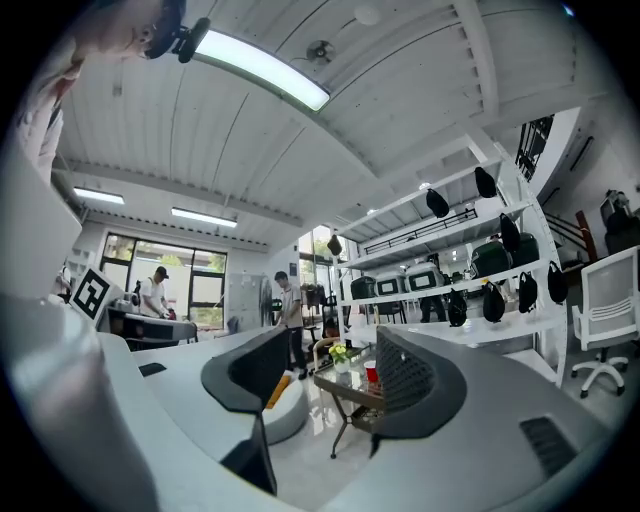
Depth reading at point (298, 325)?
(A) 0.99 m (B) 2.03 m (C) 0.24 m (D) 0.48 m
B

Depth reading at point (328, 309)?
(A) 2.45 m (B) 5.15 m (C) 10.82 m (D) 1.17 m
A

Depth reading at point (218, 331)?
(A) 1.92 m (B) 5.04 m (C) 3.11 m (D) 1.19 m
C

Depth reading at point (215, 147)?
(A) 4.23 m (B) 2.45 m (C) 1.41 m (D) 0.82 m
C

